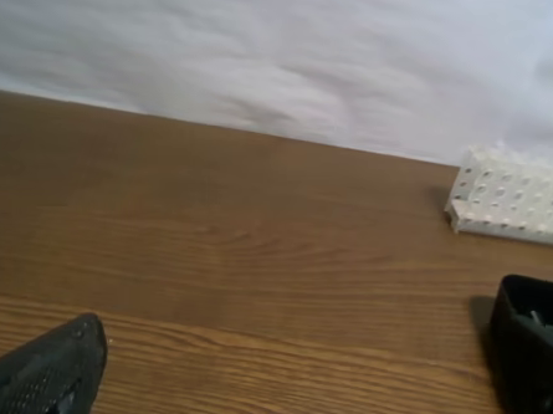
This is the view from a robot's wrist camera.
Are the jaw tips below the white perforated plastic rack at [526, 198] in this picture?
yes
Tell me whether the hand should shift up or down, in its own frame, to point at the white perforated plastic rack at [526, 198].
down
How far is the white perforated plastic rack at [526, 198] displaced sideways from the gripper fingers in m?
0.237 to the right
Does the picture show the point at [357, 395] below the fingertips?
yes
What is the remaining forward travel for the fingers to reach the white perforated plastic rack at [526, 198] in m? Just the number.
0.349
